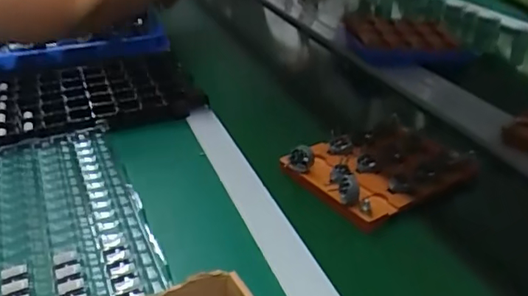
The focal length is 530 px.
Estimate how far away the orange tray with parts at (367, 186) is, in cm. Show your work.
Edges: (280, 159), (477, 166)
Real size ≈ 22.6 cm
Size in pixels = √((477 − 280)² + (166 − 159)²) = 197 px
Distance = focal length × real size / size in pixels = 530 × 22.6 / 197 = 60.8 cm
